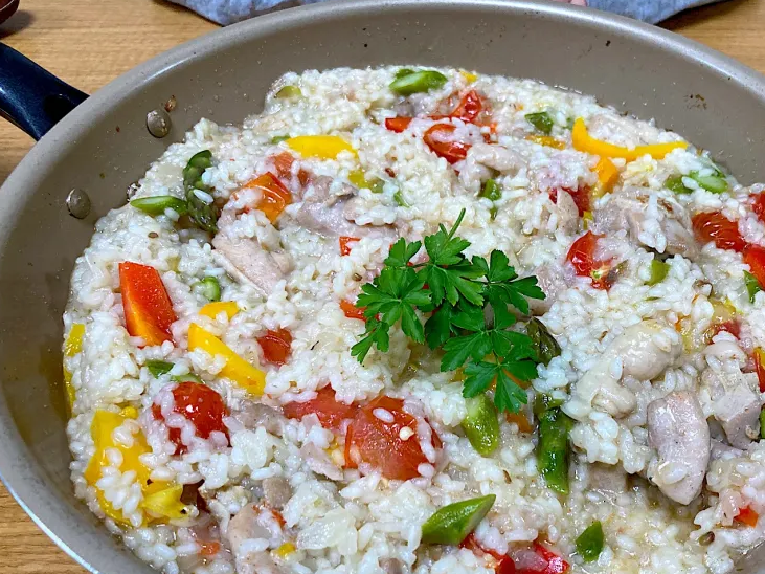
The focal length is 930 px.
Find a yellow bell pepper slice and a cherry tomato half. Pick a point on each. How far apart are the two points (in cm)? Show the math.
Yellow bell pepper slice: pixel (616, 149), depth ≈ 35.6 cm
Cherry tomato half: pixel (385, 440), depth ≈ 26.0 cm
Difference across the image ≈ 12.7 cm
Depth difference = 35.6 - 26.0 = 9.6 cm
Total distance = √(difference across the image² + depth difference²) = √(12.7² + 9.6²) = 15.9 cm
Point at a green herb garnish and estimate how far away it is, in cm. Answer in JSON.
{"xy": [456, 312], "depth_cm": 27.4}
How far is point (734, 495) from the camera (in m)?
0.259
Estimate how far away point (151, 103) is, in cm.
33.7
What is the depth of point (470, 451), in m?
0.268
